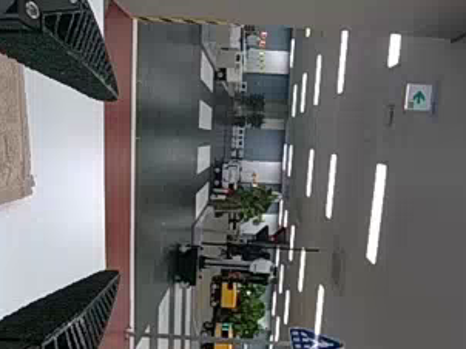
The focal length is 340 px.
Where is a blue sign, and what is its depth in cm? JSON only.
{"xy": [314, 348], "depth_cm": 296.5}
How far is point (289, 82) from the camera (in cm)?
1164.5
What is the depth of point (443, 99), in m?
2.862
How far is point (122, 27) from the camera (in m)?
2.673
